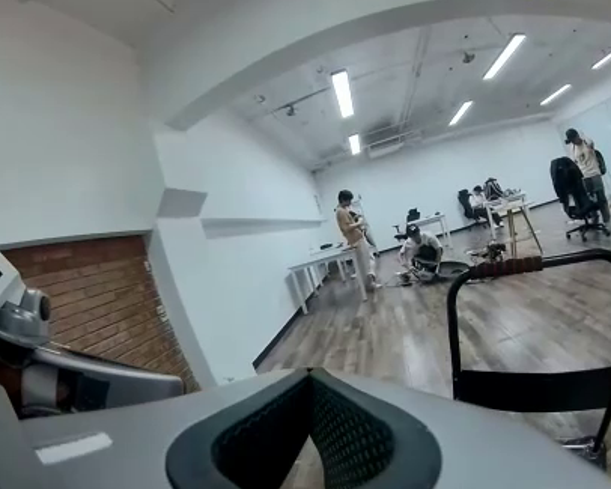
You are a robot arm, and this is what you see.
What's the camera depth reading for pixel <113, 268>? [centimeters]
Answer: 107 cm
Judging from the image, how far is pixel <282, 265> from pixel <307, 346>? [centimeters]
Answer: 131 cm
Pixel <318, 217> vs pixel <307, 346>: how much deeper into the scene is the first? [centimeters]
Answer: 349 cm
